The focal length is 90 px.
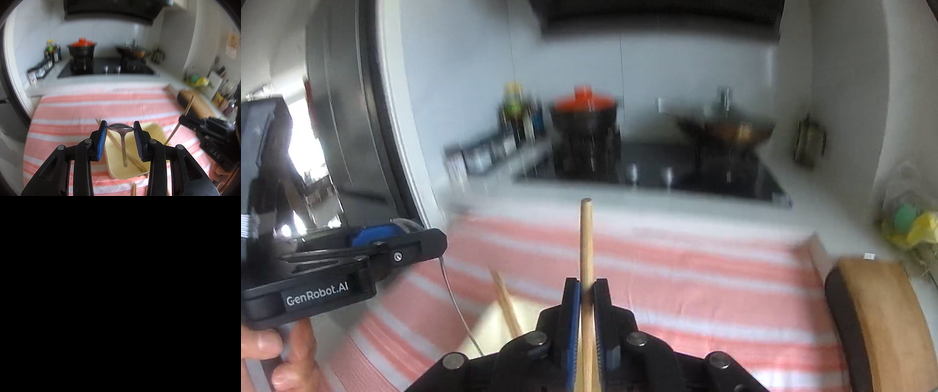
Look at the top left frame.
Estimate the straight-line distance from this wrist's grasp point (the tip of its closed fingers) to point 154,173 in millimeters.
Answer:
92

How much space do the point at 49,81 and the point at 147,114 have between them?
0.60 metres

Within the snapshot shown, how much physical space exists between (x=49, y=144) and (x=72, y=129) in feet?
0.38

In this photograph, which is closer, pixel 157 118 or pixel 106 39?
pixel 157 118

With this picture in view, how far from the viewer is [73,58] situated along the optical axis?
23.60 inches

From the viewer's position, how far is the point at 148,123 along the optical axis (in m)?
0.25

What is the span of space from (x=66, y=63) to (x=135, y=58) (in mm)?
588

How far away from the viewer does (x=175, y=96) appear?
56.4cm

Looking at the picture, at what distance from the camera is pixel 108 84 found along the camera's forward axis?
511 mm

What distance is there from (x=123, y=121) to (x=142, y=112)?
11.0 cm

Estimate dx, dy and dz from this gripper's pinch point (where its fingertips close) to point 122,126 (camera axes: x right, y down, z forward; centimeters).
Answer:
(0.4, -0.3, -2.0)

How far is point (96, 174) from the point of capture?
0.21 m

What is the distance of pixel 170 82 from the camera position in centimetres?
63.0

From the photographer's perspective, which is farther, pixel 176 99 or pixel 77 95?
pixel 176 99

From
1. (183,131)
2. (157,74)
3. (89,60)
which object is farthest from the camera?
(157,74)

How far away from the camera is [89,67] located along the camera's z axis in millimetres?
631

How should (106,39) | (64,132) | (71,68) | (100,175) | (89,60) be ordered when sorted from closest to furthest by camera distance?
(100,175)
(64,132)
(71,68)
(89,60)
(106,39)

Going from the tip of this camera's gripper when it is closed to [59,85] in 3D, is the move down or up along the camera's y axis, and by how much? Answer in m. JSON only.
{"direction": "up", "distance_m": 0.115}

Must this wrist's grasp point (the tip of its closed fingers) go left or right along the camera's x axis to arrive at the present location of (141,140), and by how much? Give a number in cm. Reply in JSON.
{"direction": "right", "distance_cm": 2.0}

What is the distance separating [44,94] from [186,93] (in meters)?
0.91

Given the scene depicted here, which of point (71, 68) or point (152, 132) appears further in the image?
point (71, 68)

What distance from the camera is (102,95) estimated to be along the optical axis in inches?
19.31

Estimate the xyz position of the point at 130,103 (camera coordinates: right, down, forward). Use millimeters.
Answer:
(56, 20, 471)

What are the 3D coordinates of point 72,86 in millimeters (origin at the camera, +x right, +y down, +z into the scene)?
(-255, -71, 457)

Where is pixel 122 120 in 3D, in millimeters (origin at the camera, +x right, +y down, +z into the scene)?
(10, 87, 386)

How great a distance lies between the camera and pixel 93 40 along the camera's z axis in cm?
78.1

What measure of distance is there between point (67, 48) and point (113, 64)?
0.55 meters
